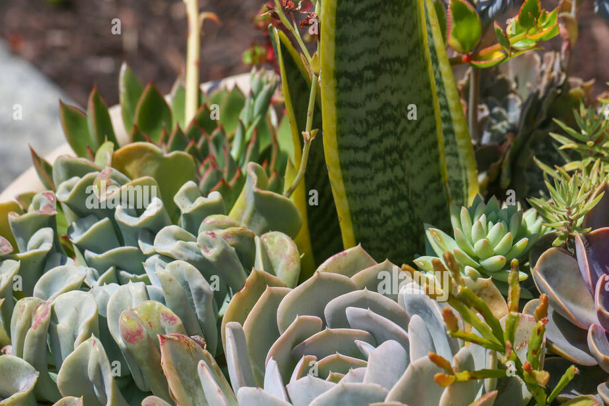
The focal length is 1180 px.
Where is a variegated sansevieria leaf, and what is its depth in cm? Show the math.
Position in the image: (315, 176)
Endpoints: (284, 34), (323, 260)
Size in the image = √((323 − 284)² + (260 − 34)²) = 229 px
Actual size ≈ 12.0 cm
Distance = focal length × actual size / size in the image = 1180 × 12.0 / 229 = 61.8 cm
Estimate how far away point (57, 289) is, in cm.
59.6
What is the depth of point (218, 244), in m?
0.578
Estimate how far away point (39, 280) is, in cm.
59.7
